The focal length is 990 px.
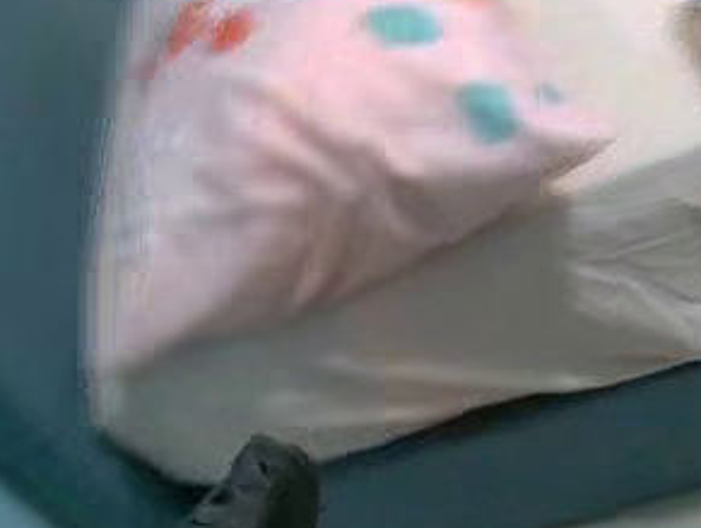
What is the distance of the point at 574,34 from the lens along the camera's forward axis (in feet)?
2.95

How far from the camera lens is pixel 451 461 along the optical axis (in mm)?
965

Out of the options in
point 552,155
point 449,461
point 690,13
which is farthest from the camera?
point 449,461

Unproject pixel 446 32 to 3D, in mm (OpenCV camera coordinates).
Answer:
(73, -168, 750)

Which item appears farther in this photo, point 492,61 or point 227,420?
point 227,420

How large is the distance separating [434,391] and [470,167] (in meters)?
0.25

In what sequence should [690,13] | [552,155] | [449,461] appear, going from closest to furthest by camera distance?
[552,155] < [690,13] < [449,461]

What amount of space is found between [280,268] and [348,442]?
226mm

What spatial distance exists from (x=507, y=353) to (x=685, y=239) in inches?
7.07

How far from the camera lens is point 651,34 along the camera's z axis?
0.85 metres

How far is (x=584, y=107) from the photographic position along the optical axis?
32.13 inches

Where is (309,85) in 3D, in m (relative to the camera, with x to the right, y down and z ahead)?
(-0.027, -0.127, 0.746)

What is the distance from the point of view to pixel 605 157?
771mm

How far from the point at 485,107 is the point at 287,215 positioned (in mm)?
166

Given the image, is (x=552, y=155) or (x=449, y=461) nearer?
(x=552, y=155)

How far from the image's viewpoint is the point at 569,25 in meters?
0.92

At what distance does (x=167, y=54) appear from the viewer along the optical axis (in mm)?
903

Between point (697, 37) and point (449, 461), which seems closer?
point (697, 37)

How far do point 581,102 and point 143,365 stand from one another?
0.42m

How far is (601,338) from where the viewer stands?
829 mm

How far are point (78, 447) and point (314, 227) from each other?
335mm

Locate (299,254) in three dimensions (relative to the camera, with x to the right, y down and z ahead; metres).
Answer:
(-0.036, -0.006, 0.769)

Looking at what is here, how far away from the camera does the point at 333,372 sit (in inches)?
34.40
